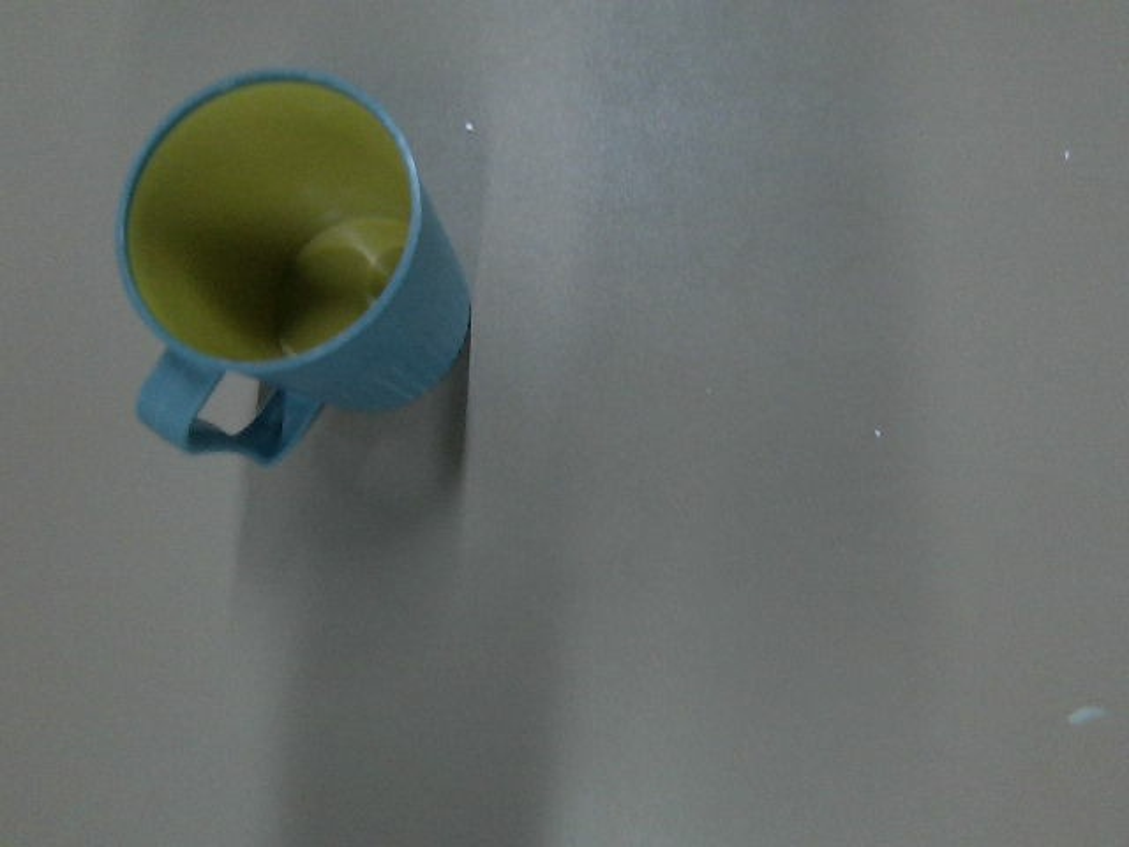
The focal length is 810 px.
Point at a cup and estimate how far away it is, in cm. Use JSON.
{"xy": [288, 260], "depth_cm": 29.0}
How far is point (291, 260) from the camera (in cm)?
29.1
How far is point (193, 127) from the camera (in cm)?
22.6
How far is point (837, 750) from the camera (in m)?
0.284
